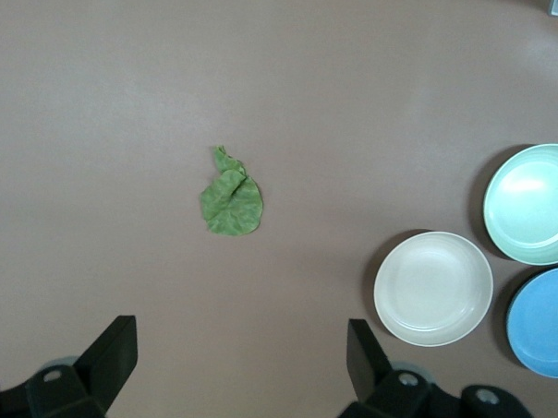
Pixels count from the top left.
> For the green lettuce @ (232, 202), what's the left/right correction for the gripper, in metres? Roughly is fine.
0.04 m to the left
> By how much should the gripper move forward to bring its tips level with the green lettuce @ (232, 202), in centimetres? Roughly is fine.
43 cm
